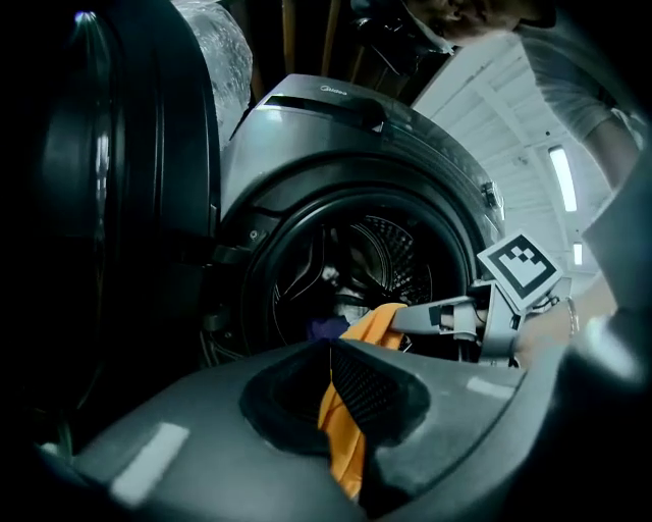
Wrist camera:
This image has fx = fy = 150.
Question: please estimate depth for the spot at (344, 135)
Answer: 16.6 cm

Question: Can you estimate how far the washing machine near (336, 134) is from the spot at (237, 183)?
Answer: 14.0 cm

